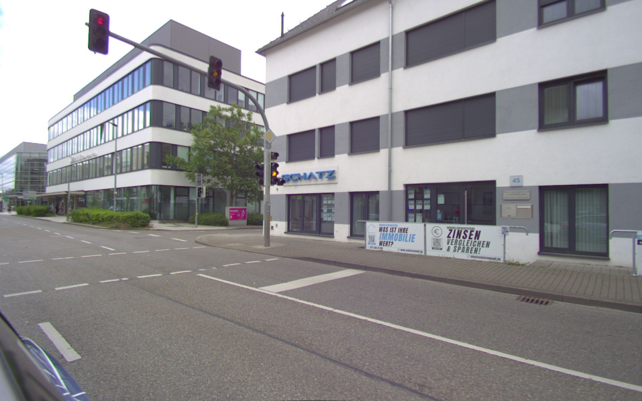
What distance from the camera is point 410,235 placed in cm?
1000

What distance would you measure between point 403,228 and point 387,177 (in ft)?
6.01

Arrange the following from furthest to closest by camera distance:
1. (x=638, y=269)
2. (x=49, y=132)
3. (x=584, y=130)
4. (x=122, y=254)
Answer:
(x=49, y=132) → (x=122, y=254) → (x=584, y=130) → (x=638, y=269)

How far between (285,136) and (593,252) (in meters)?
11.9

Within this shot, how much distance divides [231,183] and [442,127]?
68.6 ft

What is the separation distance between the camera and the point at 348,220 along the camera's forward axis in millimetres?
13185

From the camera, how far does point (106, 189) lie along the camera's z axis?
3646 cm

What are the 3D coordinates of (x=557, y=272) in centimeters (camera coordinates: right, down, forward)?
(591, 173, 816)

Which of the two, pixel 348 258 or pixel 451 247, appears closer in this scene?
pixel 451 247

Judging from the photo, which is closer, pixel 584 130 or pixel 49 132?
pixel 584 130

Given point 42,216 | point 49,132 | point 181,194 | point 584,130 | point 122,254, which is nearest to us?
point 584,130

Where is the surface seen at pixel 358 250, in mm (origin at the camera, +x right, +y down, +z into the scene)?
(1571, 1826, 12356)

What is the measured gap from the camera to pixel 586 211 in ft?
27.8

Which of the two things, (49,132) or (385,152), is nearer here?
(385,152)

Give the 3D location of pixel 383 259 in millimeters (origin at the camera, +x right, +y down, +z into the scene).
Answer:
(1996, 1749, 9925)

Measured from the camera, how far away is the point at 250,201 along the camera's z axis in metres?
30.5

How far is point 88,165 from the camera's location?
41.3 meters

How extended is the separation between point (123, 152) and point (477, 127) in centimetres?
3397

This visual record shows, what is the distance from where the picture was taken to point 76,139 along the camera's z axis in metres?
45.1

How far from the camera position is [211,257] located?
1120 cm

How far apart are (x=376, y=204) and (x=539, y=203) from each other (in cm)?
524

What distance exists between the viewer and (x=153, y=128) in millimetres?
29749

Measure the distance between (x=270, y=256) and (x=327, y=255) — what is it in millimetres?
1945
